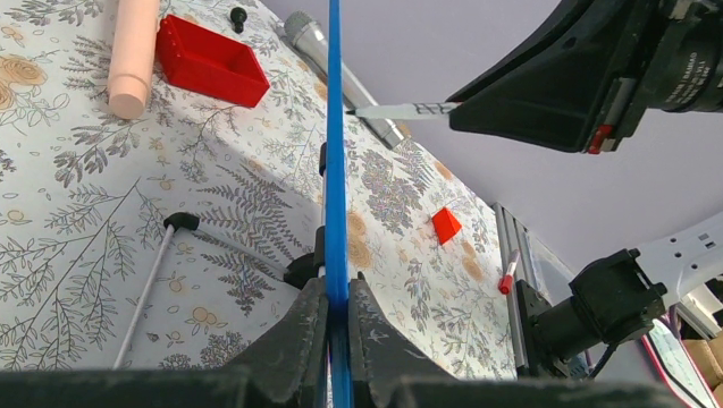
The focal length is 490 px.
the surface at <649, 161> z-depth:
822 mm
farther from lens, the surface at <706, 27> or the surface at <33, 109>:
the surface at <33, 109>
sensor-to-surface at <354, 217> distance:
516 mm
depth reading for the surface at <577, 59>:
277 mm
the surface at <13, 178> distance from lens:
277 mm
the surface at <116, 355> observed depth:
249 mm
